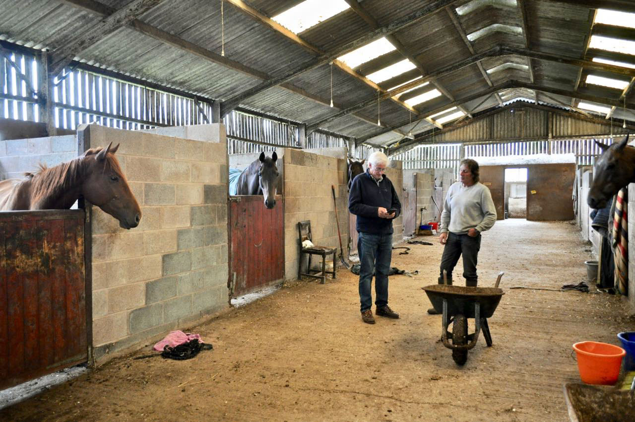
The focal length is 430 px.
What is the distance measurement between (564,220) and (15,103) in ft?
59.5

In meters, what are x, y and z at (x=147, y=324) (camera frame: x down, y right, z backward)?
(0.98, -1.46, -3.72)

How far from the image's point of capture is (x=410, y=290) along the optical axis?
230 inches

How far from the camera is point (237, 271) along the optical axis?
5113 millimetres

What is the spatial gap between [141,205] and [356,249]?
19.7 feet

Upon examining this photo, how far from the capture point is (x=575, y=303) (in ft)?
16.5

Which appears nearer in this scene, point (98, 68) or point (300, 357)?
point (300, 357)

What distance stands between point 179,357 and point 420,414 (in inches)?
75.4

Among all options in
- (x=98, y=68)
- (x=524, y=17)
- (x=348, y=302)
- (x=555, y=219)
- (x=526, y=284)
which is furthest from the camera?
(x=555, y=219)

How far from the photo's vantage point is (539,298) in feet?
17.5

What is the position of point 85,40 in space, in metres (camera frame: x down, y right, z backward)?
(-2.58, -3.52, -6.58)

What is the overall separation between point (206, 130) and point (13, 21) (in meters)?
3.65

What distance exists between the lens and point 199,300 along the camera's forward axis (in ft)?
14.3

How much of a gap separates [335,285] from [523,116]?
18401 mm

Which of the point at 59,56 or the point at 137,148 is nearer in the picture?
the point at 137,148

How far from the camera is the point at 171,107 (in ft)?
31.9

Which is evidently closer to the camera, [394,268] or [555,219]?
[394,268]

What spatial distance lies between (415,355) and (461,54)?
11837mm

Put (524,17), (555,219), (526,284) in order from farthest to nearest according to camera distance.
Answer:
(555,219) → (524,17) → (526,284)

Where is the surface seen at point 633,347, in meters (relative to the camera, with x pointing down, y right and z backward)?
(0.91, 2.11, -2.90)

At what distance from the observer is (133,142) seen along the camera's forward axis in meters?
3.62

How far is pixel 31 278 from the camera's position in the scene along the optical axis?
2.81 m

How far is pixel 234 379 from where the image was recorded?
10.0 ft
